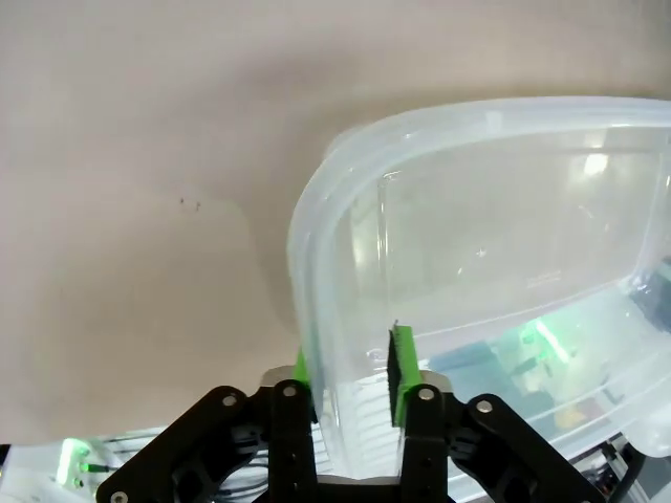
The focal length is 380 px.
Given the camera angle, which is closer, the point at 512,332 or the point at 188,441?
the point at 188,441

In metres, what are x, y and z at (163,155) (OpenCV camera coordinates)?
(-0.082, -0.049, 0.165)

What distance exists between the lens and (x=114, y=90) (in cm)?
14.5

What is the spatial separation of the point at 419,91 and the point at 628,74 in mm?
157

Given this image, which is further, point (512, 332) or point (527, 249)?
point (512, 332)

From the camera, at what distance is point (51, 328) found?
7.80 inches

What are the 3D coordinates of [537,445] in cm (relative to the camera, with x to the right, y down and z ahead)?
(5.3, 5.0, 8.2)

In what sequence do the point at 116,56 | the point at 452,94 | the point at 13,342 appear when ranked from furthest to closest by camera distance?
1. the point at 13,342
2. the point at 452,94
3. the point at 116,56

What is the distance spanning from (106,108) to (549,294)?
29.2 cm

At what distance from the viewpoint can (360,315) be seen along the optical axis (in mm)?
217

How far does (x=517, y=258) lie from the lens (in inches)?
8.57

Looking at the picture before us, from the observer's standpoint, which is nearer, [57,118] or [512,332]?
[57,118]

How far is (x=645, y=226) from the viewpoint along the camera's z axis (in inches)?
9.24

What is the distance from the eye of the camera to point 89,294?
0.192m

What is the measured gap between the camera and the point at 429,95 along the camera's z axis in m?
0.171

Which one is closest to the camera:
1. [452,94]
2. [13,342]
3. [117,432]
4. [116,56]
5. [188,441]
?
[188,441]

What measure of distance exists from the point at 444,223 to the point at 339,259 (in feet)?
0.199

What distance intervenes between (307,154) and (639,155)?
0.768ft

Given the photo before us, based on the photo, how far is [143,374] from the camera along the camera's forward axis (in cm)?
22.6

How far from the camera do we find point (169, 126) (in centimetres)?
15.9

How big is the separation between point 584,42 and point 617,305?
220 millimetres

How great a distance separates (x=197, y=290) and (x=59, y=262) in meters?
0.087

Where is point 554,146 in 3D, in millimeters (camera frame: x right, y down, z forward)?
(127, -64, 190)
